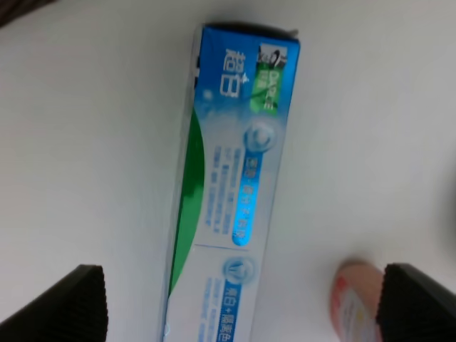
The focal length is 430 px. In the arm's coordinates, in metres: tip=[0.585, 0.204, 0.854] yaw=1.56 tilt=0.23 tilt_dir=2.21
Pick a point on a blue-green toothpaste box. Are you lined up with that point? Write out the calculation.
Blue-green toothpaste box: at (235, 184)
Going straight down, the gripper lands at: (204, 188)
Error right in the picture ≈ 0.015 m
Error up in the picture ≈ 0.002 m
Picture right, in the arm's axes = (cos(yaw), sin(yaw)) = (cos(1.56), sin(1.56)) = (0.011, 1.000)
Picture up, in the arm's axes = (-sin(yaw), cos(yaw)) = (-1.000, 0.011)
Move = error right × picture right + error up × picture up = 0.015 × (0.011, 1.000) + 0.002 × (-1.000, 0.011) = (-0.002, 0.015) m
Target = tip + move = (0.585, 0.204) + (-0.002, 0.015) = (0.583, 0.219) m
Length of the move = √((-0.002)² + 0.015²) = 0.015 m
Lined up (within 0.02 m)? 0.015 < 0.02, so yes
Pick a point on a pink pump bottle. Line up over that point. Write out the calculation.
Pink pump bottle: at (353, 299)
Going straight down, the gripper lands at: (204, 188)
Error right in the picture ≈ 0.085 m
Error up in the picture ≈ -0.073 m
Picture right, in the arm's axes = (cos(yaw), sin(yaw)) = (cos(1.56), sin(1.56)) = (0.011, 1.000)
Picture up, in the arm's axes = (-sin(yaw), cos(yaw)) = (-1.000, 0.011)
Move = error right × picture right + error up × picture up = 0.085 × (0.011, 1.000) + (-0.073) × (-1.000, 0.011) = (0.074, 0.084) m
Target = tip + move = (0.585, 0.204) + (0.074, 0.084) = (0.659, 0.288) m
Length of the move = √(0.074² + 0.084²) = 0.112 m
Lined up before the move (within 0.02 m)? 0.112 ≥ 0.02, so no
